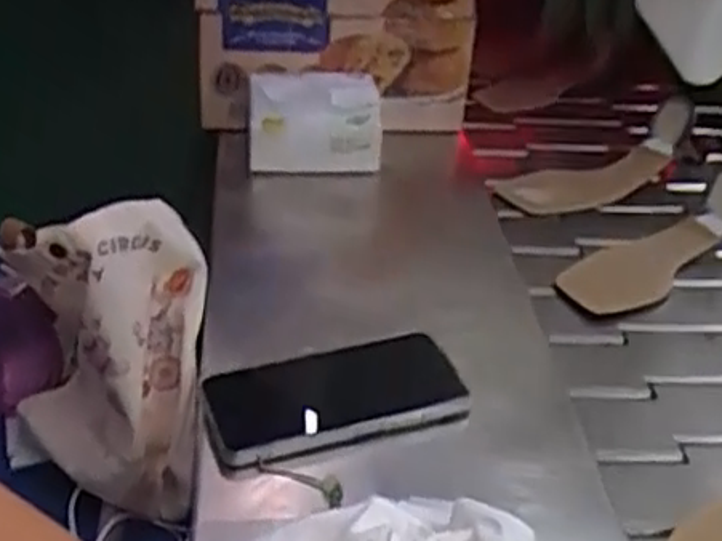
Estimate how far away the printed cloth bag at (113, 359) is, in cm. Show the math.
Edges: (127, 200), (135, 515)
Physical span ≈ 21.7 cm
Apparent span = sqrt((135 - 127)^2 + (515 - 200)^2) = 315 px
Focal length ≈ 1000 px
Depth = focal length * physical span / apparent span = 1000 * 21.7 / 315 = 68.9 cm
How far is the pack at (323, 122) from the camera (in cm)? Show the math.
Edges: (248, 122), (381, 122)
Physical span ≈ 12.0 cm
Apparent span = 381 - 248 = 133 px
Depth = focal length * physical span / apparent span = 1000 * 12.0 / 133 = 90.2 cm
